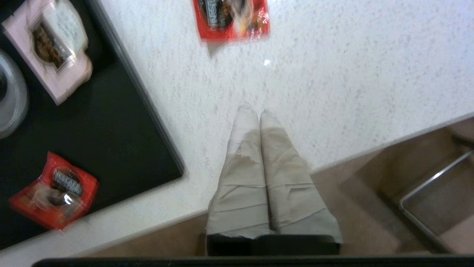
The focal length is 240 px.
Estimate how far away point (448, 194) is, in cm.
102.8
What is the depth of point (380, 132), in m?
0.218
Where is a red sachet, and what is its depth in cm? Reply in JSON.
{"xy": [53, 201], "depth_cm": 27.2}
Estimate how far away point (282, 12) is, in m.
0.207
